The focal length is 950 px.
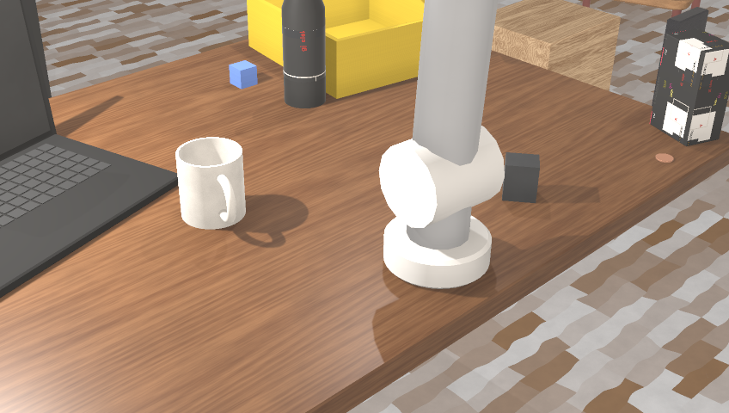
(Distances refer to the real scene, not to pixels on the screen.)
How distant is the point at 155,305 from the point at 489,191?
0.35m

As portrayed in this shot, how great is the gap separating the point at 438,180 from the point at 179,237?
0.32m

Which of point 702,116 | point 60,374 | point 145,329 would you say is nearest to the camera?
point 60,374

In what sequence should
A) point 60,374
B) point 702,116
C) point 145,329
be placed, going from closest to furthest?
point 60,374 → point 145,329 → point 702,116

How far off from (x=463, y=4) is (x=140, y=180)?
1.607 ft

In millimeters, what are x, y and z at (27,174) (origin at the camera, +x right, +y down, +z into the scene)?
(-405, -39, 1139)

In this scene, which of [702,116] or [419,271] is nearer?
[419,271]

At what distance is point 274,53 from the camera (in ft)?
4.88

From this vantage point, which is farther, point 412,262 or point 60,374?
point 412,262

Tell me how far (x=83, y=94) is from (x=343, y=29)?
18.30 inches

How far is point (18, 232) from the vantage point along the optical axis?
3.370 ft

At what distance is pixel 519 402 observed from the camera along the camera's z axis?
6.617 feet

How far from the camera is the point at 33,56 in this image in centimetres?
118.3

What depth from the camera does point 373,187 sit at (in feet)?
3.77

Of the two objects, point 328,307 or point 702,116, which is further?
point 702,116

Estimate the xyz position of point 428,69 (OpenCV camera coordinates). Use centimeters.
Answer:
(5.9, -12.7, 87.4)

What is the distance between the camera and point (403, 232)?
3.263 ft

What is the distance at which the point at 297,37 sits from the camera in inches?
50.85

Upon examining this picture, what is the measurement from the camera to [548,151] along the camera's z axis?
1.24m

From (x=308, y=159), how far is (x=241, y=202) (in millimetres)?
162

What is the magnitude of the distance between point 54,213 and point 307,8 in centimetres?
44.0

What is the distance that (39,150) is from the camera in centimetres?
119.6

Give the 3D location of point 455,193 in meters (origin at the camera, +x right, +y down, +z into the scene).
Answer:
(0.088, -0.013, 0.918)
